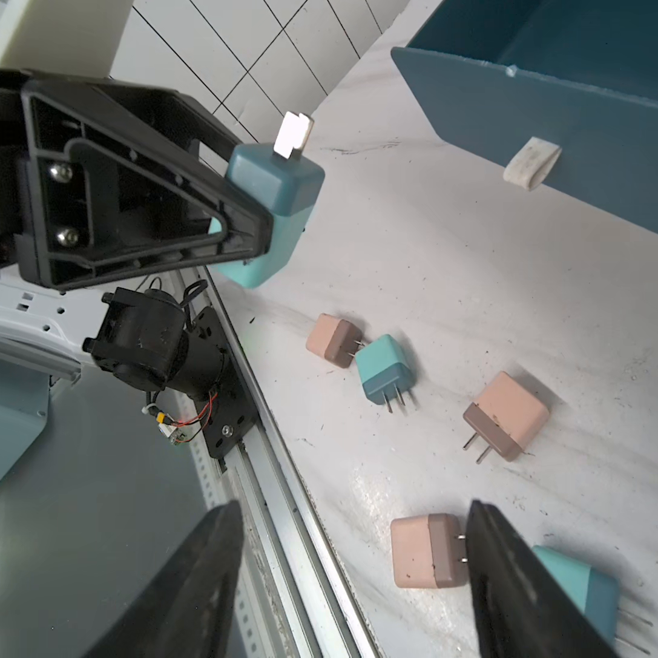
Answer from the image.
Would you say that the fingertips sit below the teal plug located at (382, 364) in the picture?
Yes
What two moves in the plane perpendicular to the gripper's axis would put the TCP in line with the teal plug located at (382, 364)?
2.2cm to the right; 12.8cm down
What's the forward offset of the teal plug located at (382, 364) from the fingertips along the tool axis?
About 24.0cm
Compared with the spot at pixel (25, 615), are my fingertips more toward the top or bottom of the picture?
Top
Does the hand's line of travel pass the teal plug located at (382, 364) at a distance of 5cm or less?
No
